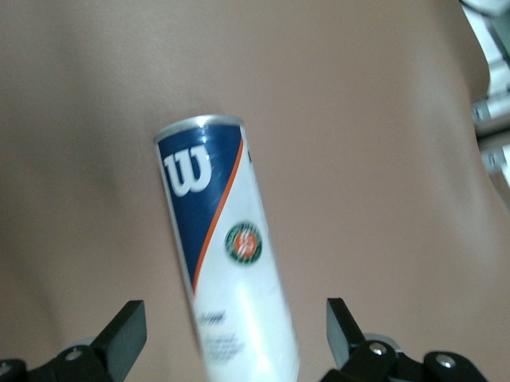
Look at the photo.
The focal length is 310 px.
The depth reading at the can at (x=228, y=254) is 195 mm.
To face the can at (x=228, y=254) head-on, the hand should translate 7 mm left and 17 mm up.
